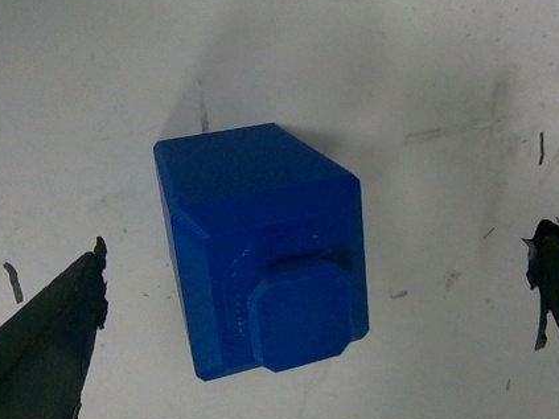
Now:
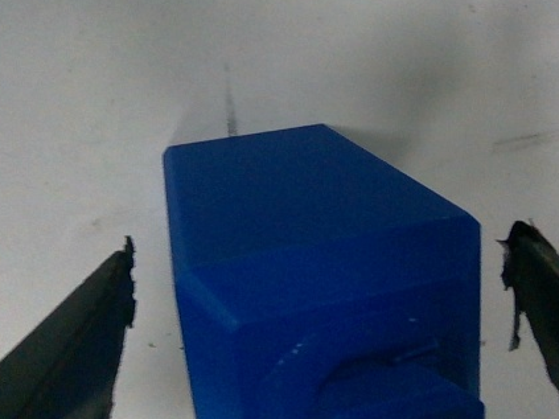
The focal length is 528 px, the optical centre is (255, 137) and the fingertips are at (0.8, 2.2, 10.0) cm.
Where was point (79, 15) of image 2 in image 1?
[93, 42]
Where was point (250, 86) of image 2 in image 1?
[218, 95]
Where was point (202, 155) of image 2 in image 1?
[182, 146]
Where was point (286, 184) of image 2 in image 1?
[242, 165]
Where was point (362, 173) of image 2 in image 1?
[295, 157]
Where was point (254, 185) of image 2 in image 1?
[221, 166]
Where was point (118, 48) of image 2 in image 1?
[120, 66]
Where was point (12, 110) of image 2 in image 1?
[42, 114]
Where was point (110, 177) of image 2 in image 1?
[114, 165]
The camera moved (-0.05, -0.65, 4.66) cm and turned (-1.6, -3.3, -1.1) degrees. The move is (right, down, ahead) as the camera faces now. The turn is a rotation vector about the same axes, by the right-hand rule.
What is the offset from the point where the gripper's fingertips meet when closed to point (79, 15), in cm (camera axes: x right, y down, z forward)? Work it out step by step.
Same point in image 1: (93, 42)
Lens distortion: small
With the camera's turn undone = (93, 42) rotated by (1.6, 3.3, 1.1) degrees = (127, 26)
Shift in x = 127 - 79 = 48 px
Pixels from centre = 127 - 255 = -128 px
Depth = (focal length * move right - pixels from centre * move ahead) / shift = (528 * (-0.05) - (-128) * 4.66) / 48 = (-26.4 - (-596.48)) / 48 = 570.08 / 48 = 11.9 cm
Right of the camera = (x - centre x) * depth / focal length = (79 - 255) * 11.9 / 528 = -4.0 cm
Down from the camera = (y - centre y) * depth / focal length = (15 - 137) * 11.9 / 528 = -2.7 cm
Offset = (right, down, depth) - fingertips = (-4.0, -2.7, 11.9) - (0.8, 2.2, 10.0) = (-4.8, -4.9, 1.9) cm
Is that point where the fingertips would close? no
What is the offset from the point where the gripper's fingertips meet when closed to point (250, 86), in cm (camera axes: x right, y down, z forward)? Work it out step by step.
Same point in image 1: (218, 95)
Lens distortion: small
With the camera's turn undone = (218, 95) rotated by (1.6, 3.3, 1.1) degrees = (249, 80)
Shift in y = 80 - 86 = -6 px, too small to triangulate
Depth ≈ 13.7 cm
Right of the camera = (x - centre x) * depth / focal length = (250 - 255) * 13.7 / 528 = -0.1 cm
Down from the camera = (y - centre y) * depth / focal length = (86 - 137) * 13.7 / 528 = -1.3 cm
Offset = (right, down, depth) - fingertips = (-0.1, -1.3, 13.7) - (0.8, 2.2, 10.0) = (-0.9, -3.5, 3.7) cm
Is that point where the fingertips would close? no
